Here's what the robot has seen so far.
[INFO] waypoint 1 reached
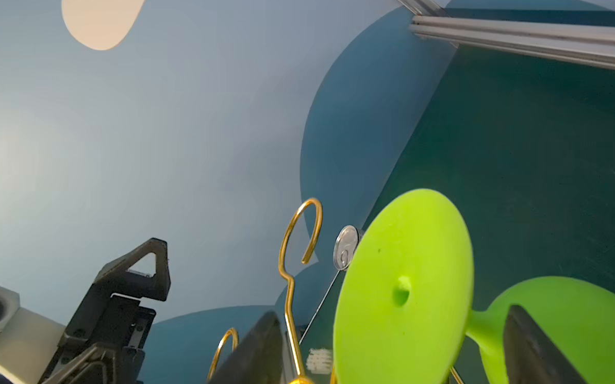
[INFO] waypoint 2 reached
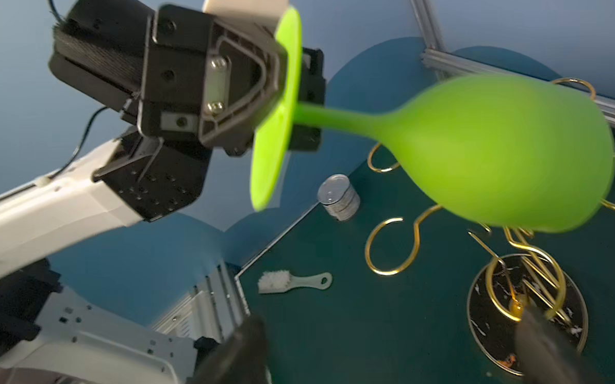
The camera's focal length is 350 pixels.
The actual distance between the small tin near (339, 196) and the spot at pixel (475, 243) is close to 29 centimeters.
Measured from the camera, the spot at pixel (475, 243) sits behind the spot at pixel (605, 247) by 13 centimeters.
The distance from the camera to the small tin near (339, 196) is 75 centimeters.
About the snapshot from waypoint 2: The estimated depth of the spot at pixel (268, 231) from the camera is 94 centimeters.
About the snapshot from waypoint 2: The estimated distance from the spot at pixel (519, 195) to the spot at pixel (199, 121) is 18 centimeters.
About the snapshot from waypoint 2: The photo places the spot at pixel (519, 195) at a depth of 15 centimeters.
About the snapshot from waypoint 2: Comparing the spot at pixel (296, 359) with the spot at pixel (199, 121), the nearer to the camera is the spot at pixel (199, 121).
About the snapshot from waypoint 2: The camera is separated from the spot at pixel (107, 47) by 26 centimeters.
